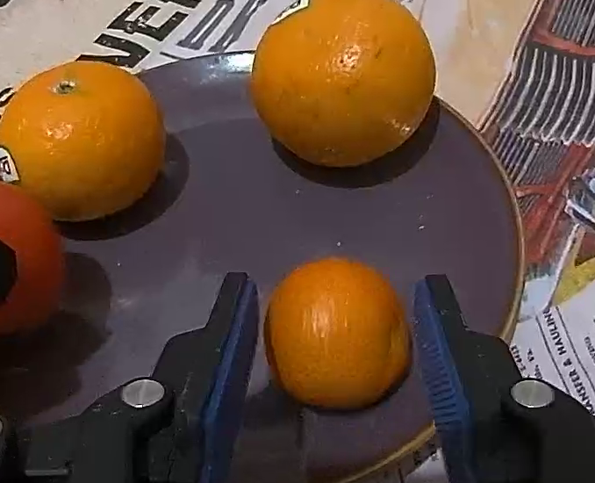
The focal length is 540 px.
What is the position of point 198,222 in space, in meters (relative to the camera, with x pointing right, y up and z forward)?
(-0.036, 0.006, 0.195)

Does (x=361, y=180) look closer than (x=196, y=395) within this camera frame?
No

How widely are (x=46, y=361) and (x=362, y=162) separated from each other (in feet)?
0.42

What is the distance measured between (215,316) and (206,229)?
0.09 metres

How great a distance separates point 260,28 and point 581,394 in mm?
220

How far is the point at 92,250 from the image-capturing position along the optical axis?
0.19 meters

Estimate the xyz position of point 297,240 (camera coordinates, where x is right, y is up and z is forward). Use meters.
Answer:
(0.000, 0.000, 0.187)

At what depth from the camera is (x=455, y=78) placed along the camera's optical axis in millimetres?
218

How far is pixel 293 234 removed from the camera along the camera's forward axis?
0.620 ft

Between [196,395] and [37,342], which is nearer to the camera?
[196,395]

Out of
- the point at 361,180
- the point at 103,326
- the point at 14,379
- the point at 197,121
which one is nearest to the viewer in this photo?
the point at 14,379

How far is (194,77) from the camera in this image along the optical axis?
0.749 ft

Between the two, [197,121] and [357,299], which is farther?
[197,121]

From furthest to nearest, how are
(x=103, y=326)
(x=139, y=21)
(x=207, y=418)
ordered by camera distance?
(x=139, y=21) > (x=103, y=326) > (x=207, y=418)

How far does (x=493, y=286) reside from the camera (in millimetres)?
150

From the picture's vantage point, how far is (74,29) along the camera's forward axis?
28.1 centimetres

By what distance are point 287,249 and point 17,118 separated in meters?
0.10

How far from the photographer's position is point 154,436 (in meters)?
0.08

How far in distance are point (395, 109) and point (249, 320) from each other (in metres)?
0.10

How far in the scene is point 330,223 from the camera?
0.619ft

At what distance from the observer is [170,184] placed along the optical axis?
205mm

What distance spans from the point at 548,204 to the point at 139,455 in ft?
0.53

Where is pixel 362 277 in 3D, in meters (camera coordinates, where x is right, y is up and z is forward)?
(0.015, -0.009, 0.129)
